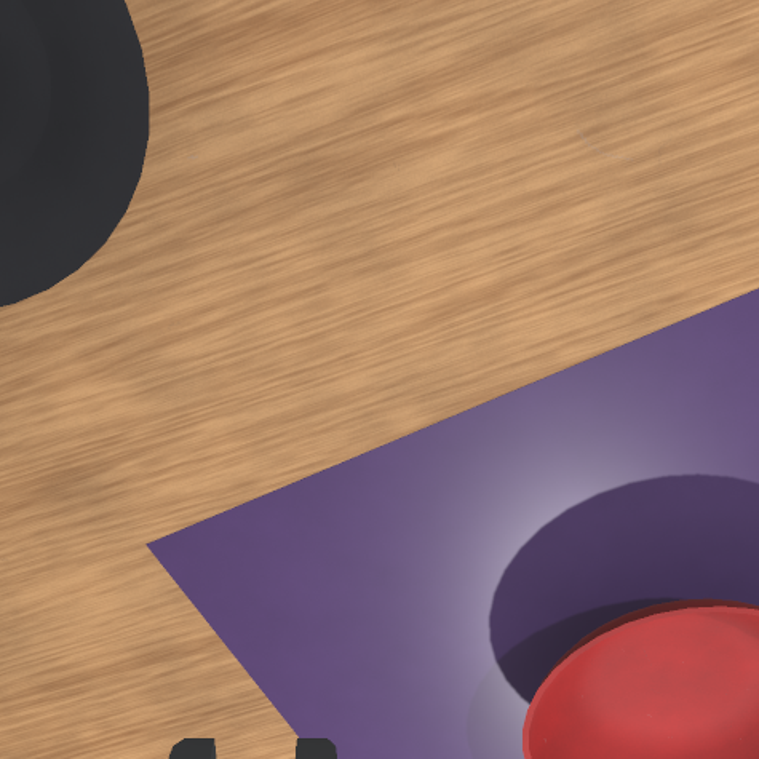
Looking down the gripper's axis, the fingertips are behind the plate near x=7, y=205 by 309 millimeters.
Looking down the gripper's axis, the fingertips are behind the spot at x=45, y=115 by 312 millimeters.
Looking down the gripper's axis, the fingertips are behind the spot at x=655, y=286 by 316 millimeters.
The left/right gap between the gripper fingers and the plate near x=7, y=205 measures 117 millimeters left.
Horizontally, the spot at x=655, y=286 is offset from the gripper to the right.
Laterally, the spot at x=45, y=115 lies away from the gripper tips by 100 millimeters left.
